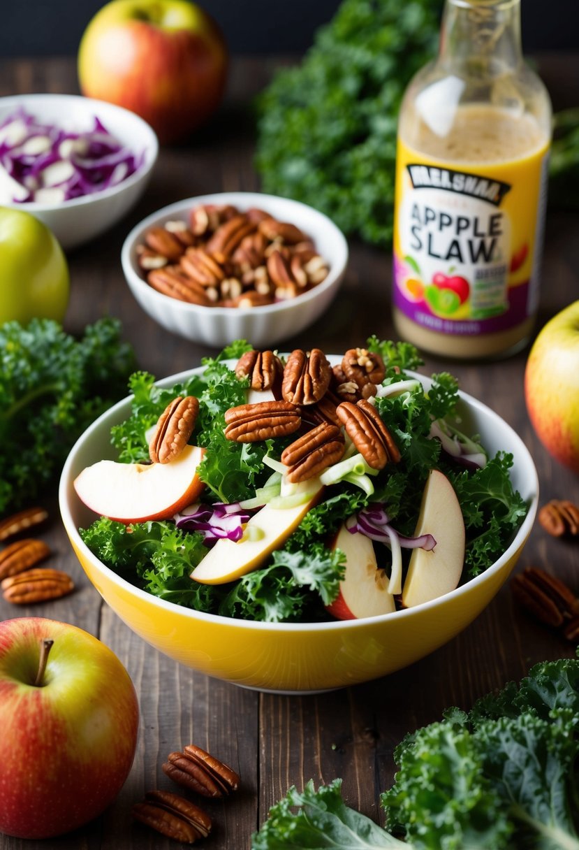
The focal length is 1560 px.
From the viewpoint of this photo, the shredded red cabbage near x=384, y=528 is 679 millimeters away.
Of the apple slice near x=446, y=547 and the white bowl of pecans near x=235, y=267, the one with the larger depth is the white bowl of pecans.
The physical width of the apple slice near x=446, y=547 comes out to 23 millimeters.
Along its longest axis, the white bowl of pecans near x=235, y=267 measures 138 millimeters.
